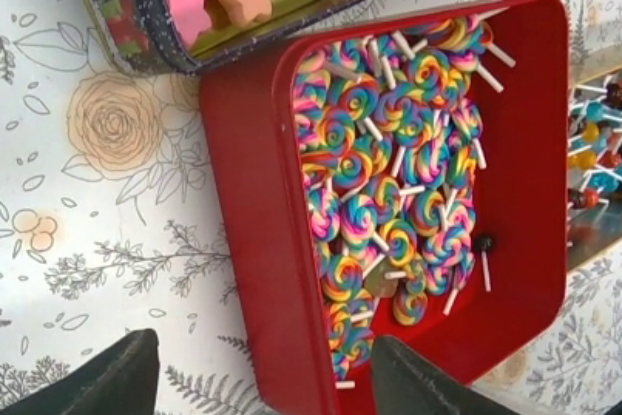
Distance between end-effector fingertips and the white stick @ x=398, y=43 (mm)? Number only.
208
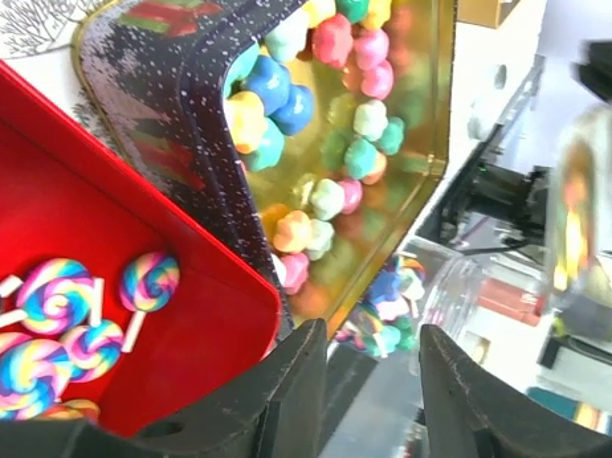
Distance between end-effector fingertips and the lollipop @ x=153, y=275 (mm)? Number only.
101
